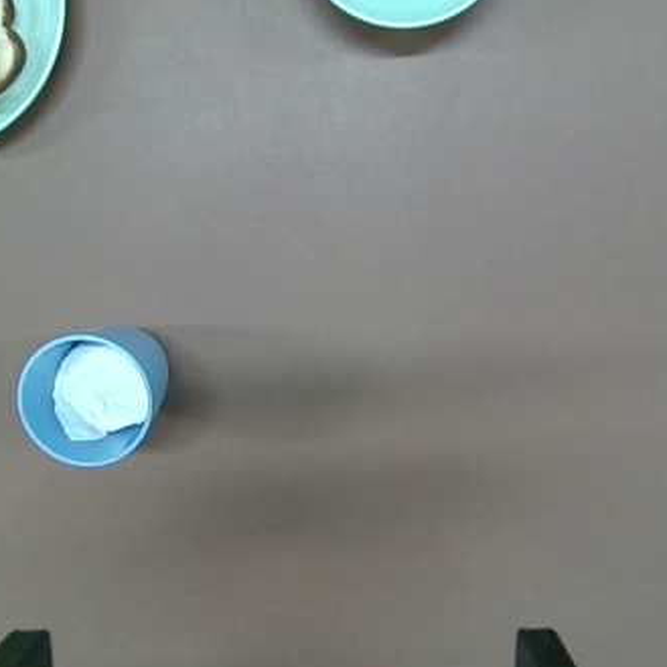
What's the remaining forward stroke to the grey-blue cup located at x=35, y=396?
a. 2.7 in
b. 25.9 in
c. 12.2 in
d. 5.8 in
c
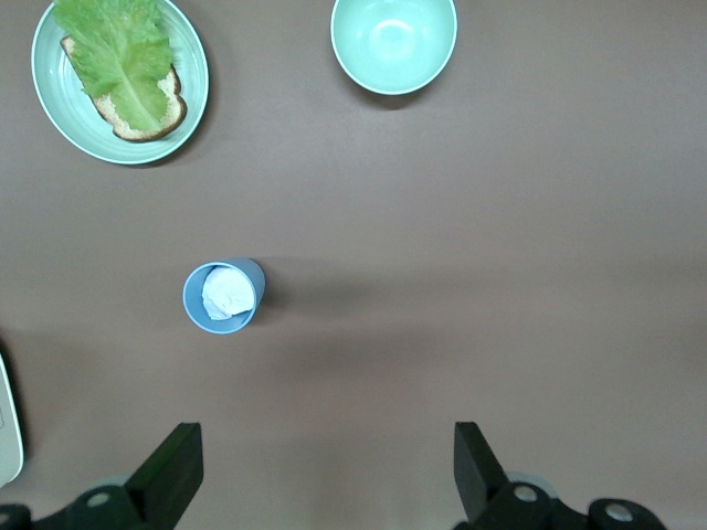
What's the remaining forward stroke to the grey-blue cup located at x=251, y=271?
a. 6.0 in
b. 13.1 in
b
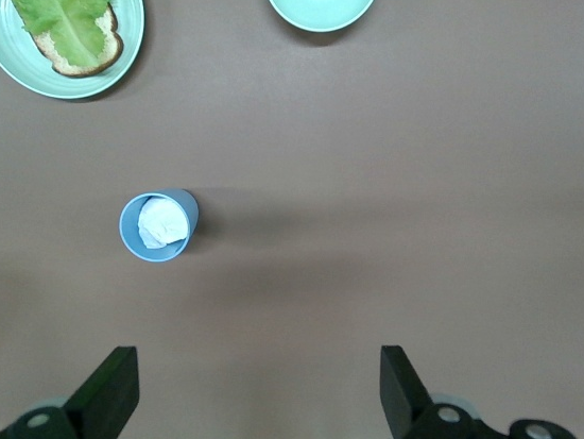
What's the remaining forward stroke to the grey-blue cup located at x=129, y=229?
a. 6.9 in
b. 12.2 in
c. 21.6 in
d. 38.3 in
b
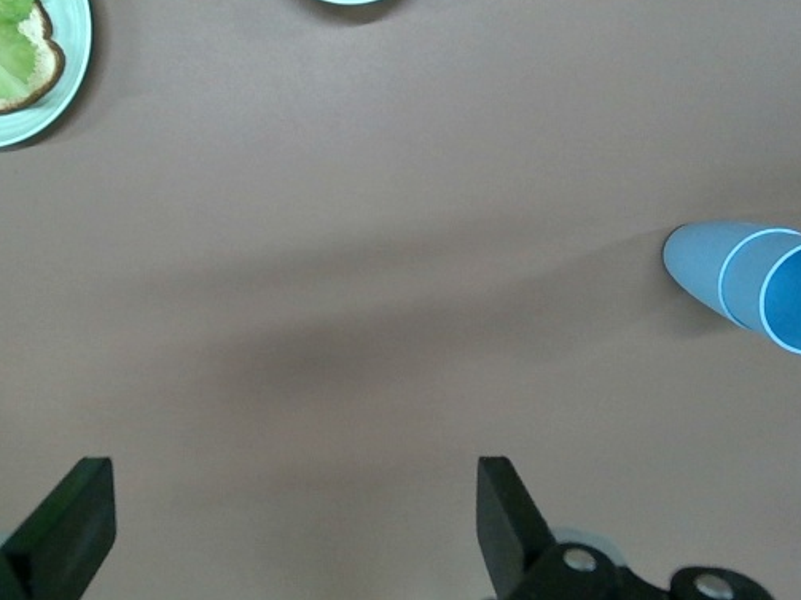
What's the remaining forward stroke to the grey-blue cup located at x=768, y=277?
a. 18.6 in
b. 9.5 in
b
